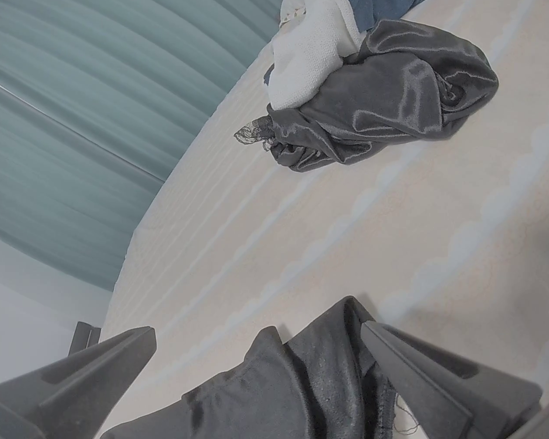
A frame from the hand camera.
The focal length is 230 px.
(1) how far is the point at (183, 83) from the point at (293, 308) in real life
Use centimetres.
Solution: 149.7 cm
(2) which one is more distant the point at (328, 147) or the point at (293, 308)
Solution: The point at (328, 147)
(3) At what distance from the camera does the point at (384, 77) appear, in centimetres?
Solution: 15.7 cm
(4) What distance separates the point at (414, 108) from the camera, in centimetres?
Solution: 14.2 cm
